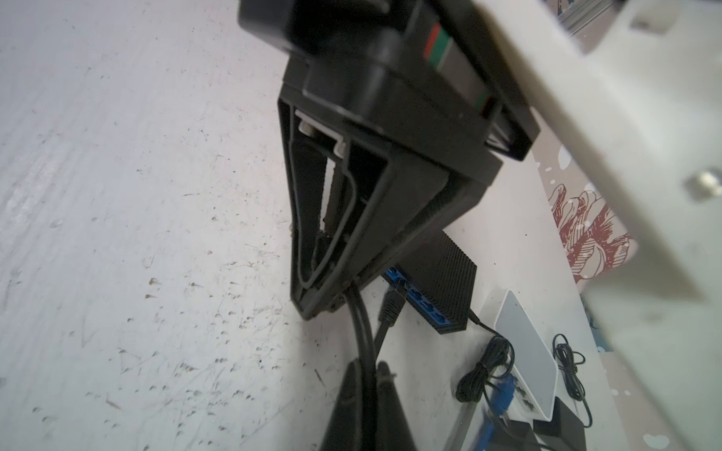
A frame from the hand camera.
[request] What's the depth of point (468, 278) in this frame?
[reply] Around 24.3 cm.
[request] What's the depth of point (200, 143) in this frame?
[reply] Around 17.3 cm.
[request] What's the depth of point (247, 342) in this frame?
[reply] Around 15.1 cm.
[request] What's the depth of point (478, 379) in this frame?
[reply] Around 20.9 cm.
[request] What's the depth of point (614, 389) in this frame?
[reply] Around 43.5 cm.
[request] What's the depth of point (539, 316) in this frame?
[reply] Around 35.4 cm.
